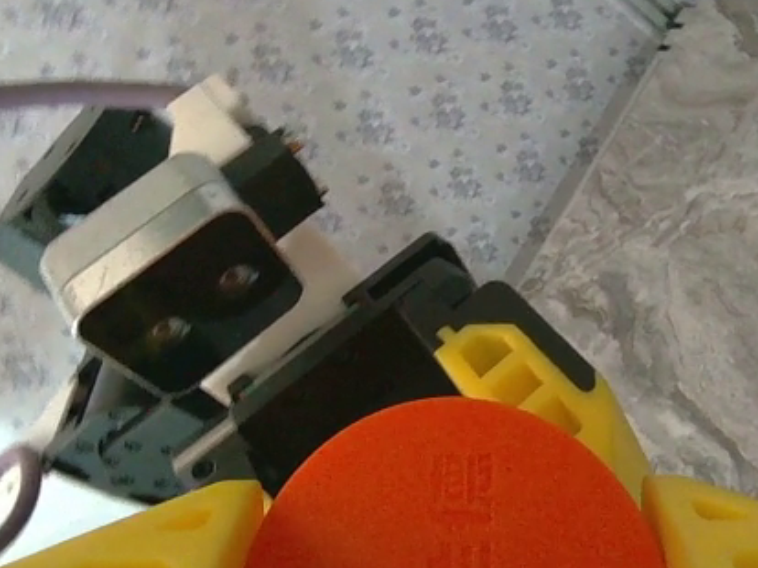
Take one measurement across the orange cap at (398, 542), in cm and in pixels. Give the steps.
True span ≈ 4.5 cm
Edges: (255, 542), (656, 542)
Span in pixels = 656 - 255 = 401 px
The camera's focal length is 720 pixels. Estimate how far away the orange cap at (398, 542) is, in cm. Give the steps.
Depth = focal length × true span / span in pixels = 720 × 4.5 / 401 = 8.1 cm
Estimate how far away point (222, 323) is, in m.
0.160
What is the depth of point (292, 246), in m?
0.190
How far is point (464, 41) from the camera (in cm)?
80.9
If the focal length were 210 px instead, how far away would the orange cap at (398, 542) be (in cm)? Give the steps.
Depth = focal length × true span / span in pixels = 210 × 4.5 / 401 = 2.4 cm
